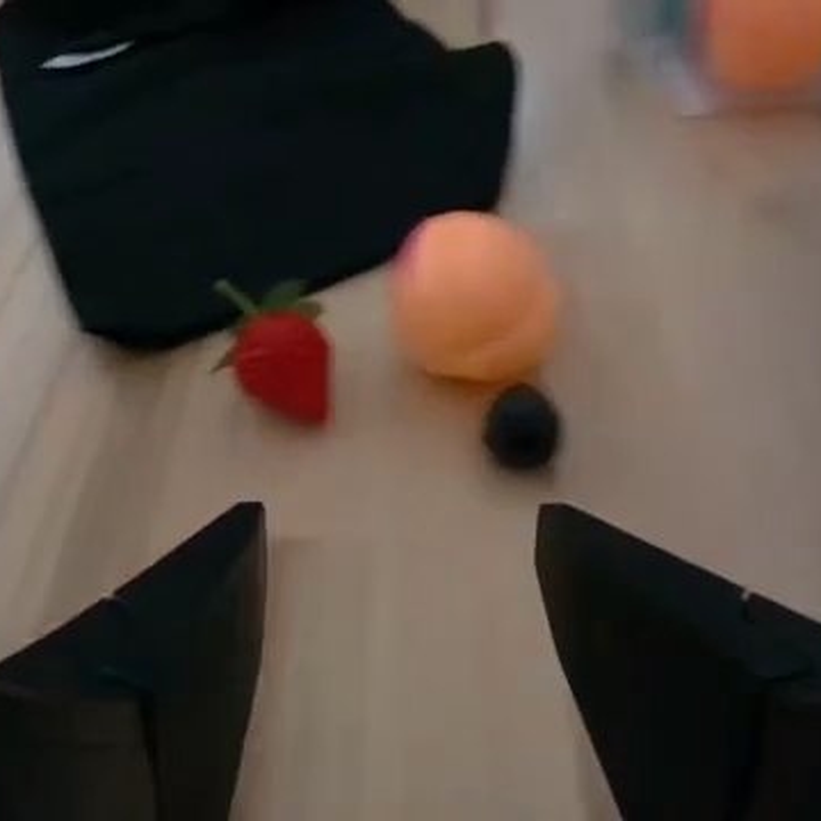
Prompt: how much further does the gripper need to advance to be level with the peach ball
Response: 4 inches forward.

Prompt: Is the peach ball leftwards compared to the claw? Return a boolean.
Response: False

